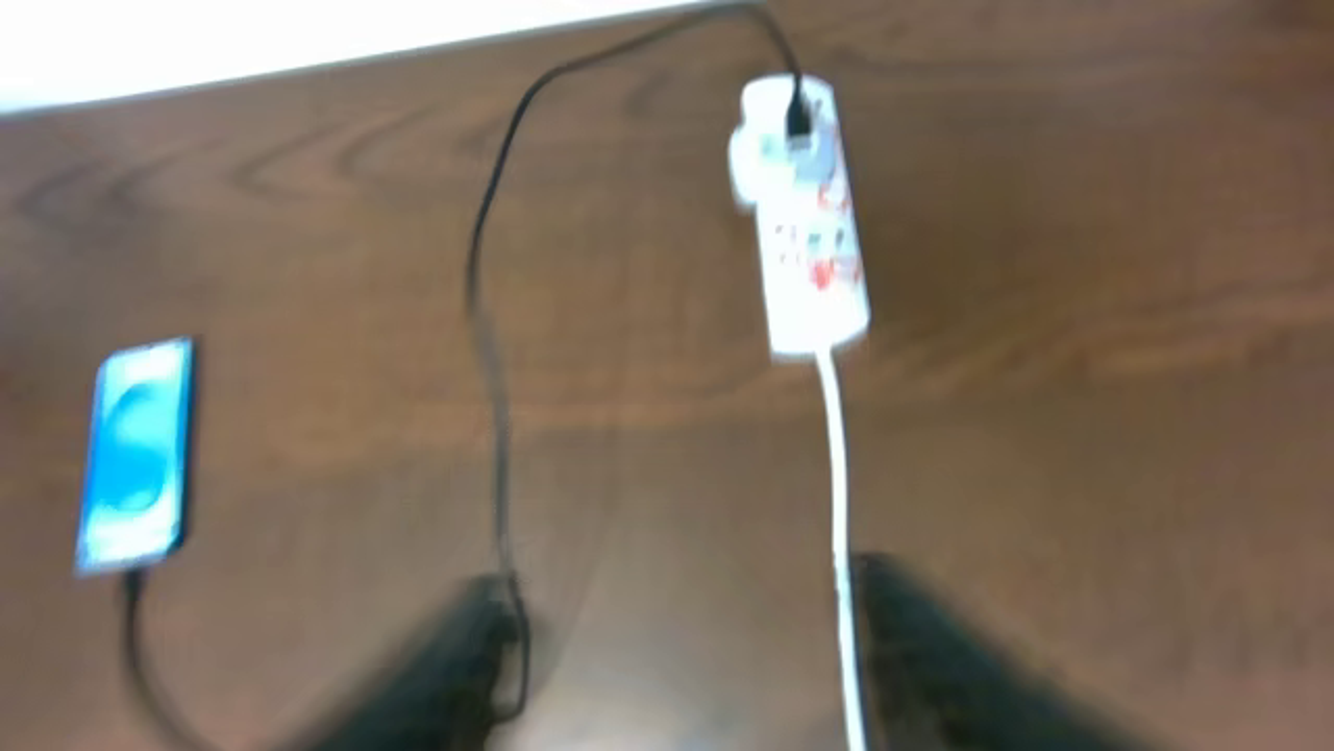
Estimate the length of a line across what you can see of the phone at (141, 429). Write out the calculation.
Real size ~ 16.3 cm
Opposite edges: (126, 569), (151, 345)
Size in pixels = sqrt((151 - 126)**2 + (569 - 345)**2) = 225 px
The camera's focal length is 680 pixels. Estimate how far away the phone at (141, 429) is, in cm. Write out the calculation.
Distance from the camera = focal length * real size / size in pixels = 680 * 16.3 / 225 = 49.3 cm
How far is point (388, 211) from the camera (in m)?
0.528
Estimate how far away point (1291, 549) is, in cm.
38.8
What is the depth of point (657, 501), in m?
0.439
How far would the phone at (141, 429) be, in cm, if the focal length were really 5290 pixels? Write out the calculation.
Distance from the camera = focal length * real size / size in pixels = 5290 * 16.3 / 225 = 383.2 cm
